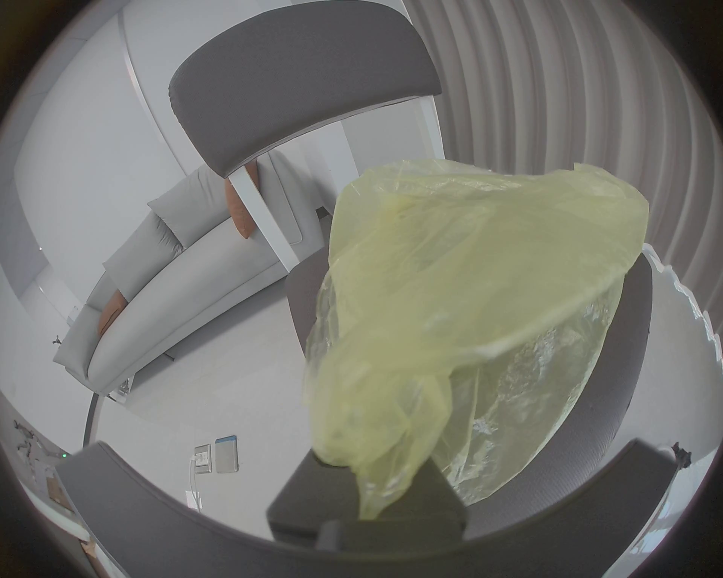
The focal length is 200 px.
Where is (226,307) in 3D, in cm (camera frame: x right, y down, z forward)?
(-65.6, 8.4, 82.9)

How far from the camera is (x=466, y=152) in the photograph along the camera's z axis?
52.20 inches

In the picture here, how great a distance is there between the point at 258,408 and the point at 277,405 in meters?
0.090

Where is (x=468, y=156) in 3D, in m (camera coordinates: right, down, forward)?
(0.918, -1.152, 1.334)

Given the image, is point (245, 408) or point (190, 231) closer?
point (245, 408)

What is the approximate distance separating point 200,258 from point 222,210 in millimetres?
417

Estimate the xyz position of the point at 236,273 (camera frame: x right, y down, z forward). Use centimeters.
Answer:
(-53.2, -7.0, 73.9)

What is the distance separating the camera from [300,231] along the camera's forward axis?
0.783 m

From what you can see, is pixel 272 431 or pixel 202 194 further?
pixel 202 194

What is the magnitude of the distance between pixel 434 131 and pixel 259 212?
37.5cm

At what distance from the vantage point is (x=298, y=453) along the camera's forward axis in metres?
0.473

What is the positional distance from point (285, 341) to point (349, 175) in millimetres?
778

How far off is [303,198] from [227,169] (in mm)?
578

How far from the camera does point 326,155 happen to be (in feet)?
2.320

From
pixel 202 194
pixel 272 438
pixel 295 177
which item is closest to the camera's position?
pixel 272 438

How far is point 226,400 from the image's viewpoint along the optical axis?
0.658m

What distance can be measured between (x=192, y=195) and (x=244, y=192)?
40.68 inches

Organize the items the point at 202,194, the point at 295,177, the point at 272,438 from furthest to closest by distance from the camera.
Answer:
the point at 202,194 > the point at 295,177 > the point at 272,438

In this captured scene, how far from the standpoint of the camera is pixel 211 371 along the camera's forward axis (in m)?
0.786

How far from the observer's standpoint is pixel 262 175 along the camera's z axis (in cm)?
62.3

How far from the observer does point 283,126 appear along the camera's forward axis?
0.614 ft

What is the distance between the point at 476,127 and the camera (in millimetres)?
1071

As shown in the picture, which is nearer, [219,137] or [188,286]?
[219,137]
